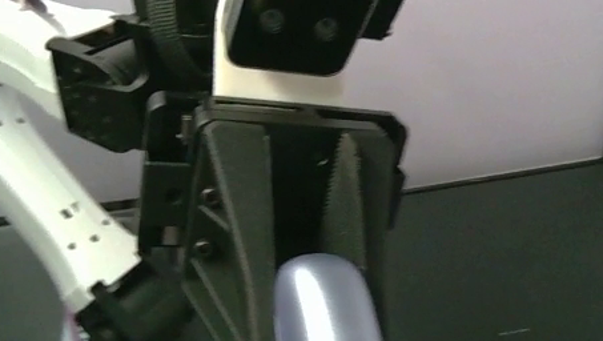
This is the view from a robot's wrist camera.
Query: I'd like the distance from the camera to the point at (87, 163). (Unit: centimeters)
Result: I'd say 78.1 centimeters.
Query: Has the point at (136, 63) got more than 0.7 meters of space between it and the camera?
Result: no
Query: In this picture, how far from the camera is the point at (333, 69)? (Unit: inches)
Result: I'd estimate 7.8 inches.
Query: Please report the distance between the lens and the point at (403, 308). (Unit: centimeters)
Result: I'd estimate 64.1 centimeters.
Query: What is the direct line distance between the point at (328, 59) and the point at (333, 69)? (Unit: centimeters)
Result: Around 0.5 centimeters, point to point.
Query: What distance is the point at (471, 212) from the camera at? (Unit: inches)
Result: Approximately 30.7 inches.
